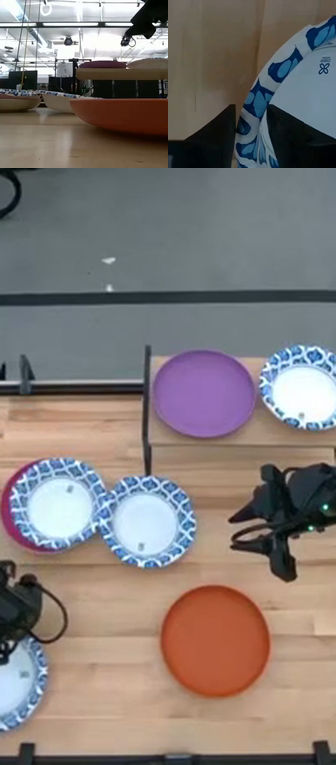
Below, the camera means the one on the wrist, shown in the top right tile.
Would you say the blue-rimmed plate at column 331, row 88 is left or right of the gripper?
right

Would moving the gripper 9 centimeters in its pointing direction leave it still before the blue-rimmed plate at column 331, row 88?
Nope.

